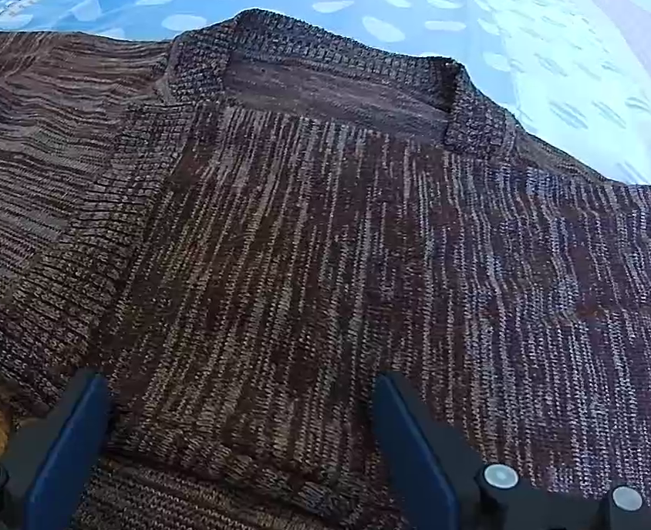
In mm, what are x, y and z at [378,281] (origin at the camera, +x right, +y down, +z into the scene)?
(16, 5, 143)

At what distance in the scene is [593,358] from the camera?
135mm

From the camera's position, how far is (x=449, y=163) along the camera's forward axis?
186mm

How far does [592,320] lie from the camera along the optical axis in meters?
0.145

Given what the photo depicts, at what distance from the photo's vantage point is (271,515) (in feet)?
0.310

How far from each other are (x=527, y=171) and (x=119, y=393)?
17.8 centimetres

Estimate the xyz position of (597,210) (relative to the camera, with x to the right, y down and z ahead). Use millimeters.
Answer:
(121, -22, 183)

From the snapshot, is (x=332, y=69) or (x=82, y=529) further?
(x=332, y=69)

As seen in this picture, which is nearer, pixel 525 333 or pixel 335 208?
pixel 525 333

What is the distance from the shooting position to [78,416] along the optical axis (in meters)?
0.083

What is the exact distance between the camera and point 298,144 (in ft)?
0.583

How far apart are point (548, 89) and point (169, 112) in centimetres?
24.9

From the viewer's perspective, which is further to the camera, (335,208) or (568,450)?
(335,208)

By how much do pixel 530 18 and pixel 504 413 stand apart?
0.436 meters

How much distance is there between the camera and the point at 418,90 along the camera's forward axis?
0.772 feet

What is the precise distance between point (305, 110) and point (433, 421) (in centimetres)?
15.4

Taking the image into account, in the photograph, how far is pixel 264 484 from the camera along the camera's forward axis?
0.324 feet
